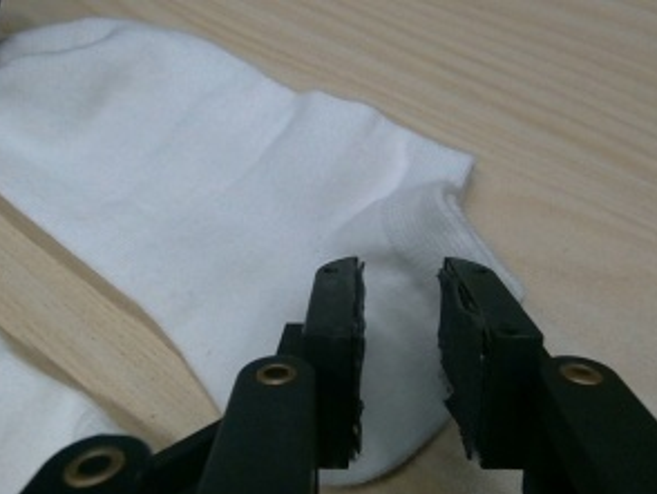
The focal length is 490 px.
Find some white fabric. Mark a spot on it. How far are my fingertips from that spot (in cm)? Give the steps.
Where the fingertips would meet: at (397, 296), depth ~ 11.2 cm
White fabric: at (211, 179), depth ~ 12.7 cm
Ahead = object depth - fingertip depth = 12.7 - 11.2 = 1.5 cm
Right of the fingertips ~ -4.7 cm
Down from the fingertips ~ -3.0 cm
Distance = sqrt(ahead**2 + right**2 + down**2) = sqrt(1.5**2 + (-4.7)**2 + (-3.0)**2) = 5.8 cm
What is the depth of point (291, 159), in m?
0.13
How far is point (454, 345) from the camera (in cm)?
8.5
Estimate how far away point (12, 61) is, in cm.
15.7
